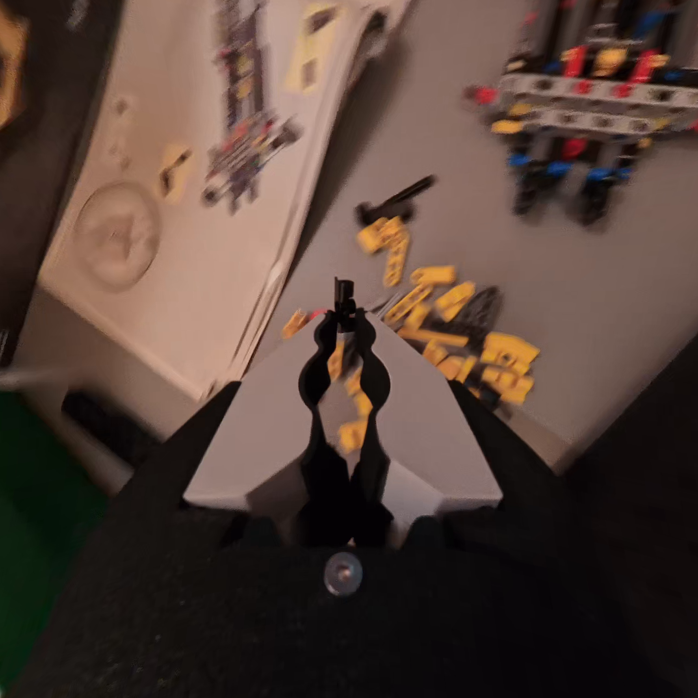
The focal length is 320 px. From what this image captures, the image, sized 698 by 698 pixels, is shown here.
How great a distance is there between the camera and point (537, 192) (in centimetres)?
17.4

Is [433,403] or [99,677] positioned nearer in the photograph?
[99,677]

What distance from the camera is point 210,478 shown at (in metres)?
0.068

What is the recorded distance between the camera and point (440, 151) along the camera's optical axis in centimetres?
18.7

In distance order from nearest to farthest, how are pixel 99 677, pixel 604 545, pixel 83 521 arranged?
1. pixel 99 677
2. pixel 604 545
3. pixel 83 521

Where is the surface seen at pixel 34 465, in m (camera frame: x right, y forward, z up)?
(-0.230, 0.230, -0.085)

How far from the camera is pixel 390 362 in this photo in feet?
0.344

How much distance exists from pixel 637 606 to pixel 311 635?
0.186m

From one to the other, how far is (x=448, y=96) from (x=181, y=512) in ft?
0.774

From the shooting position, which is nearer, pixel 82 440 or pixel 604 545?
pixel 604 545

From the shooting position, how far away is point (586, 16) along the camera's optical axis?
0.163 metres

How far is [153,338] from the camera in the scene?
0.783ft

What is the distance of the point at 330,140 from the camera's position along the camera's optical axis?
0.205m

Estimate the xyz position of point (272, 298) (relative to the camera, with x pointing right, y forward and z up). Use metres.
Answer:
(-0.051, 0.213, 0.034)

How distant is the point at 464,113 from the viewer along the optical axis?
0.184 metres

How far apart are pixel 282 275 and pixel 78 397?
18.6 cm

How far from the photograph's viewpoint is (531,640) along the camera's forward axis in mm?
43

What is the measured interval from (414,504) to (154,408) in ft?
0.779

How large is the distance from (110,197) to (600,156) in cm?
32.5

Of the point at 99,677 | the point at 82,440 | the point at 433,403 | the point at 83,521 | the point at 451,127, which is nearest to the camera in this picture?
the point at 99,677

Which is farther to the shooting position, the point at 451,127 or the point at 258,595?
the point at 451,127

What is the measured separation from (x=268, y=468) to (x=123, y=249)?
0.258 meters

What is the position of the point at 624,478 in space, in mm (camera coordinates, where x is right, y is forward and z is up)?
(127, 146, -60)
